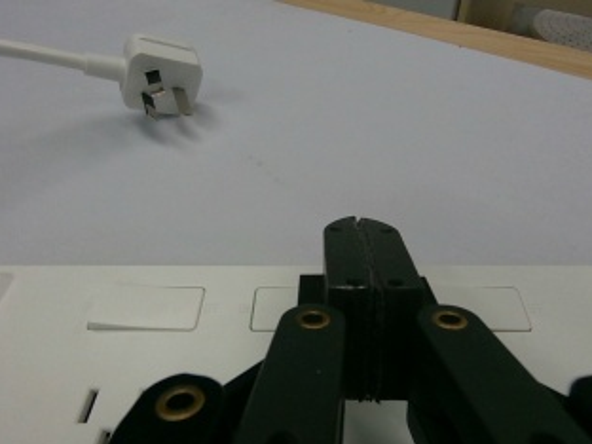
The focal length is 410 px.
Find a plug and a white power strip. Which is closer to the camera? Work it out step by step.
Plug: pixel (162, 78), depth ≈ 20.3 cm
White power strip: pixel (50, 340), depth ≈ 10.6 cm
Compare the depths: 10.6 < 20.3
Closer: white power strip
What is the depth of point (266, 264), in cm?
15.4
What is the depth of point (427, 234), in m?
0.16
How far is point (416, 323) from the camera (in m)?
0.07
